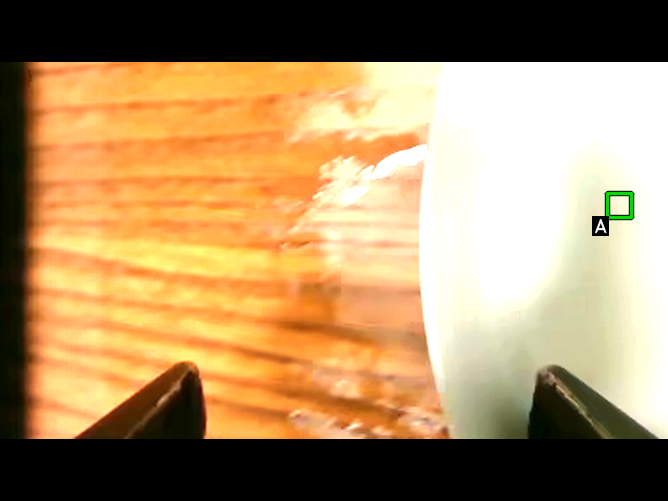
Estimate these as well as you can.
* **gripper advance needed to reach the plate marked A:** 1.7 cm
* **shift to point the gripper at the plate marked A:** right 4.4 cm, then up 2.7 cm
